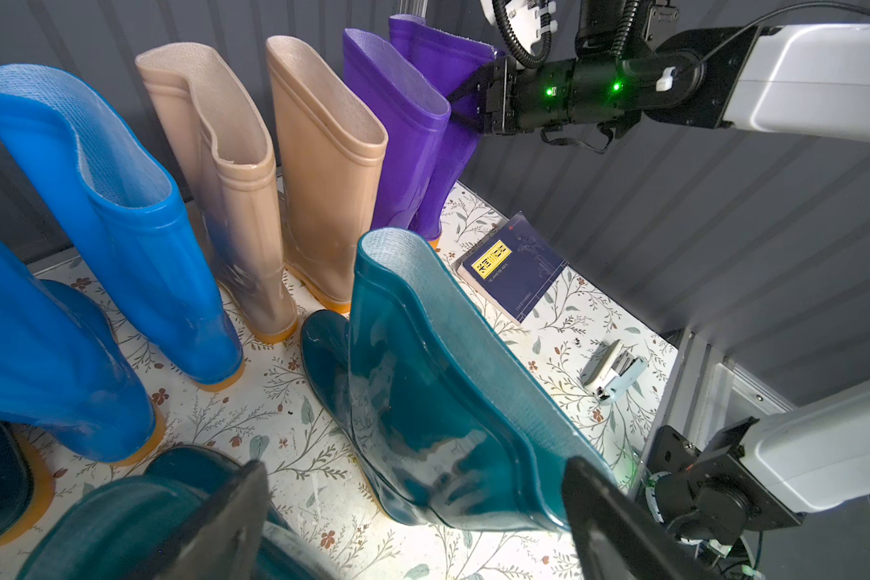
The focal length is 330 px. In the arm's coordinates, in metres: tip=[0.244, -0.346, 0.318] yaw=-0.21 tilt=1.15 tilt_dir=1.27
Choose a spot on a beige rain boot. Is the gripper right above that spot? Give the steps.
Beige rain boot: at (331, 131)
Going straight down, the gripper lands at: (355, 537)
Offset right in the picture ≈ -0.058 m
Offset up in the picture ≈ 0.234 m
Picture right, in the arm's axes = (cos(yaw), sin(yaw)) = (cos(-0.21), sin(-0.21)) = (0.978, -0.208)
Picture up, in the arm's axes = (-sin(yaw), cos(yaw)) = (0.208, 0.978)
Move = offset right × picture right + offset up × picture up = -0.058 × (0.978, -0.208) + 0.234 × (0.208, 0.978) = (-0.008, 0.241) m
Goal = tip + move = (0.244, -0.346) + (-0.008, 0.241) = (0.236, -0.105) m
Length of the move = √((-0.008)² + 0.241²) = 0.241 m
Lined up (within 0.02 m)? 0.241 ≥ 0.02, so no
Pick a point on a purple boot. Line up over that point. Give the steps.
Purple boot: at (411, 109)
Going straight down, the gripper lands at: (355, 537)
Offset right in the picture ≈ 0.006 m
Offset up in the picture ≈ 0.277 m
Picture right, in the arm's axes = (cos(yaw), sin(yaw)) = (cos(-0.21), sin(-0.21)) = (0.978, -0.208)
Picture up, in the arm's axes = (-sin(yaw), cos(yaw)) = (0.208, 0.978)
Move = offset right × picture right + offset up × picture up = 0.006 × (0.978, -0.208) + 0.277 × (0.208, 0.978) = (0.063, 0.270) m
Goal = tip + move = (0.244, -0.346) + (0.063, 0.270) = (0.307, -0.076) m
Length of the move = √(0.063² + 0.270²) = 0.277 m
Lined up before the move (within 0.02 m)? 0.277 ≥ 0.02, so no
